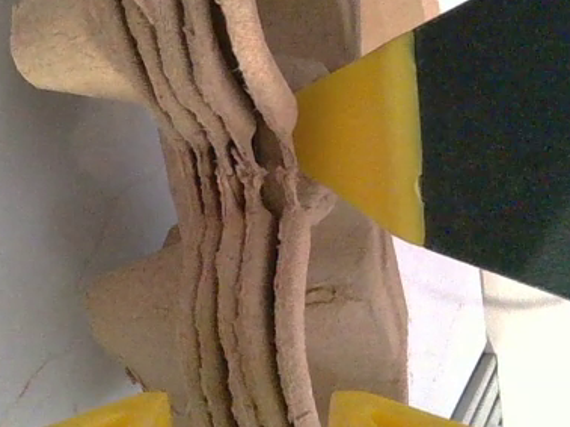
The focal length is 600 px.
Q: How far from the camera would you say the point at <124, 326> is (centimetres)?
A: Approx. 13.4 centimetres.
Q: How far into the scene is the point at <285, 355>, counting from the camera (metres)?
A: Approx. 0.106 metres.
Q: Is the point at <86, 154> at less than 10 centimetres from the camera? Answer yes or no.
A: No.
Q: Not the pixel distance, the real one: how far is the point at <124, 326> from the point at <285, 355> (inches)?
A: Approx. 1.8 inches.
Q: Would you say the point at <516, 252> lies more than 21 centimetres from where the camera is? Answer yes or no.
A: No.
